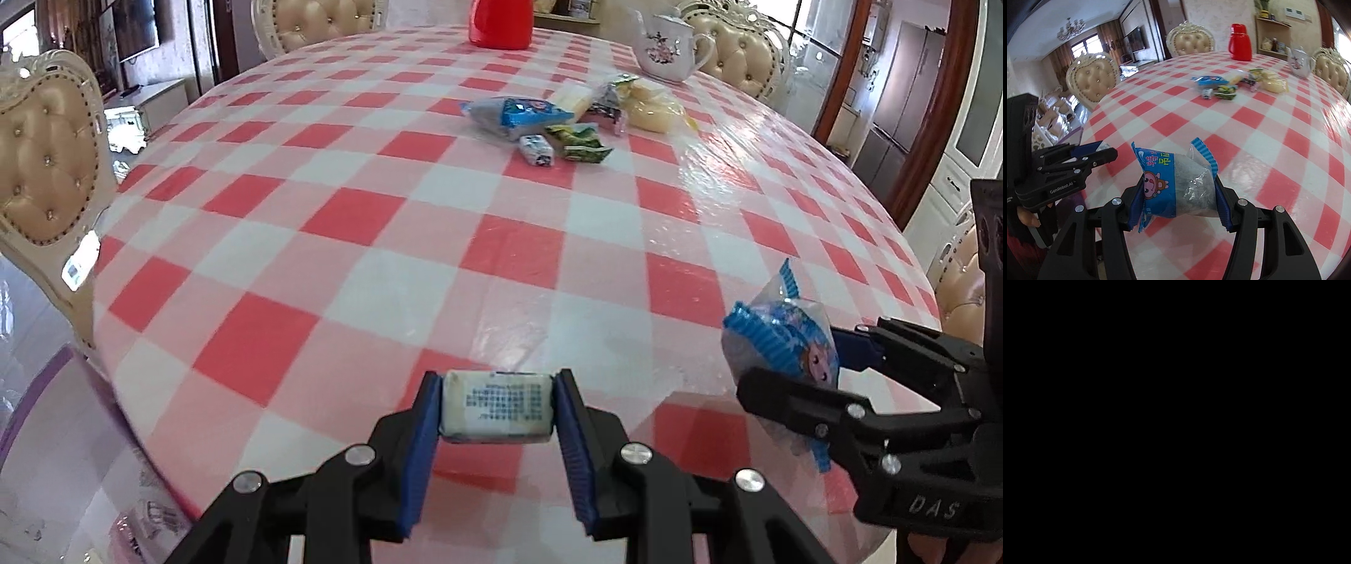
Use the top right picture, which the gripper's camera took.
Operator: Depth to the point at column 1075, row 117, please. In meters, please. Digits only.
Robot: 2.603
Operator: Camera distance of the point at column 1238, row 165? In meters, please. Digits only.
Robot: 0.164
Operator: Would the point at column 1164, row 174 be more than 0.2 m from the camera in this shot? True or false?
Robot: false
Operator: Give the depth of the point at column 1237, row 169 relative to the camera. In meters, please. Digits only.
Robot: 0.161
